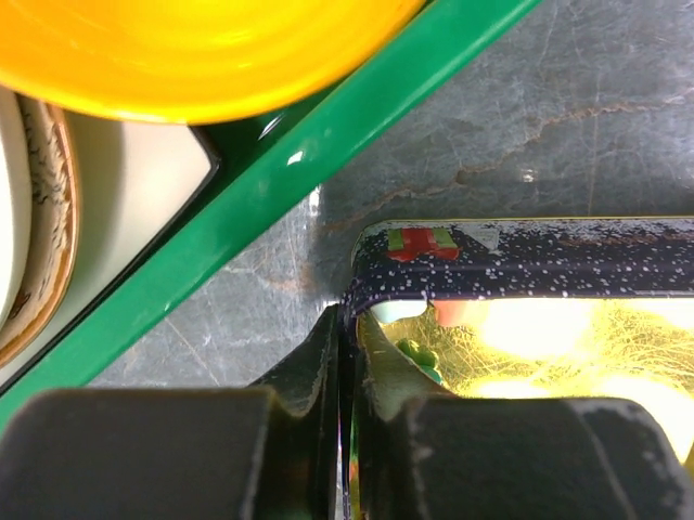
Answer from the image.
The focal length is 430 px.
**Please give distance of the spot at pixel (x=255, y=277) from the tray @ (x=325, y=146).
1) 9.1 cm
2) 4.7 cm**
1)

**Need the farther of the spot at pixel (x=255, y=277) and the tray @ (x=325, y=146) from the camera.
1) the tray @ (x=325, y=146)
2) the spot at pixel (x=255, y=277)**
2)

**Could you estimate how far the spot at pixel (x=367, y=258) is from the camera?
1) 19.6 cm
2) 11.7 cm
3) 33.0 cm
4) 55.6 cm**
2)

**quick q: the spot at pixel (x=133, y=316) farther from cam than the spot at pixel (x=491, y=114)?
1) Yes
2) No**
2)

